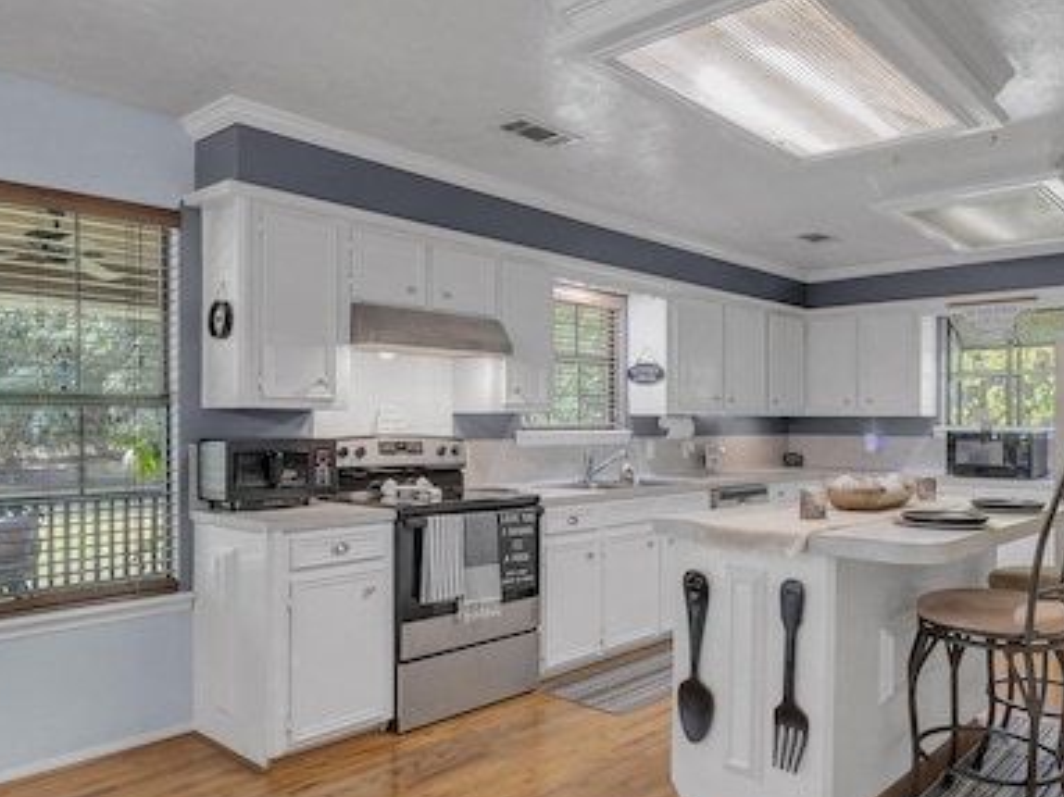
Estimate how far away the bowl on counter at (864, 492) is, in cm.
302.1
